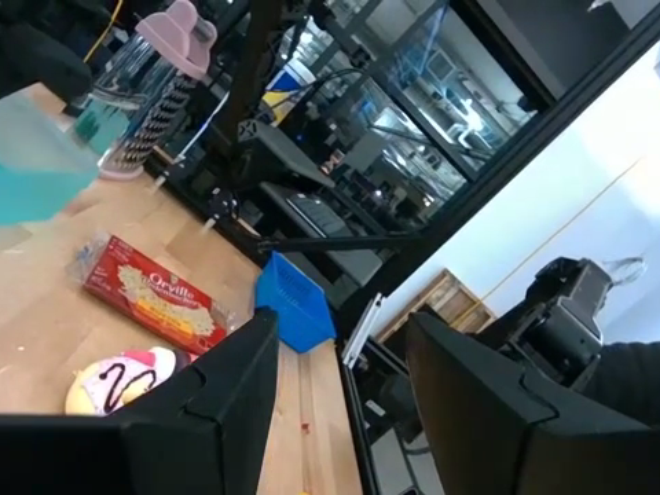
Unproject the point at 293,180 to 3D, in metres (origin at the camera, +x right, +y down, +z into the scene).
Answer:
(-0.104, -0.187, 1.248)

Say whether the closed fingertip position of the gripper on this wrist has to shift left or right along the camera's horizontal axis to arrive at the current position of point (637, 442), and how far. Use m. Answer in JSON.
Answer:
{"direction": "right", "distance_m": 0.027}

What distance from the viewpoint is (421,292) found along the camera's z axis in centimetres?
355.3

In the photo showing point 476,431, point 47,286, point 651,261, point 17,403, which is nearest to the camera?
point 476,431

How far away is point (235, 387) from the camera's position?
0.215 feet

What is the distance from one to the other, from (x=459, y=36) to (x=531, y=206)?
4.605 feet

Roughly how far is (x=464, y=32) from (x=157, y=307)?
3.68m

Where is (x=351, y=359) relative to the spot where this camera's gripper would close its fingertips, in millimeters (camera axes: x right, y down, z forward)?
(33, 173, 661)

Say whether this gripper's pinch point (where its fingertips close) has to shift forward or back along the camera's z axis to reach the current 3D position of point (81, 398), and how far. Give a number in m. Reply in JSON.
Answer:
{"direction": "forward", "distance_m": 0.155}

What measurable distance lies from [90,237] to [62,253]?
0.06m

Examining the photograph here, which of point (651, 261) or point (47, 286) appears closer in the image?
point (47, 286)

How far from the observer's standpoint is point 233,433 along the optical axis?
0.06 meters

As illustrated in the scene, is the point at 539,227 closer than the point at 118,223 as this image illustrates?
No

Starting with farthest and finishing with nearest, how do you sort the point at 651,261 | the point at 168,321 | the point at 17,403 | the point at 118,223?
the point at 651,261
the point at 118,223
the point at 168,321
the point at 17,403

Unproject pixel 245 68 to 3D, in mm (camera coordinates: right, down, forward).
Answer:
(-123, -260, 638)

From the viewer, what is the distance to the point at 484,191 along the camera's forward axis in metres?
0.80

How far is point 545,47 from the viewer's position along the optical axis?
351.4 cm

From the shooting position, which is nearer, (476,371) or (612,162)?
(476,371)

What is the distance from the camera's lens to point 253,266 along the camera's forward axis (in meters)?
0.79

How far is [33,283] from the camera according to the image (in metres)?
0.34

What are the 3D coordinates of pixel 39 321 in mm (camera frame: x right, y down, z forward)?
(-216, 55, 314)

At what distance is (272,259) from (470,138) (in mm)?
3263

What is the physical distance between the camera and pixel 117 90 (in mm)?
560

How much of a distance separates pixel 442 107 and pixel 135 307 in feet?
11.59

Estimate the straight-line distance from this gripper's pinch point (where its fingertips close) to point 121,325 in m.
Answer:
0.34

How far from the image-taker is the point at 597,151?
331.7cm

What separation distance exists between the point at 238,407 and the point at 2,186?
342mm
